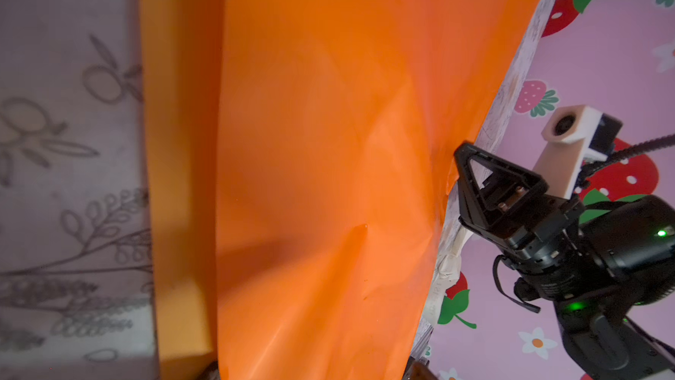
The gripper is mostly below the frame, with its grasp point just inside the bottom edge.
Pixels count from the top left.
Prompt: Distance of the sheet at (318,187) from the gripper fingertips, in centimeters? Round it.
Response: about 6 cm

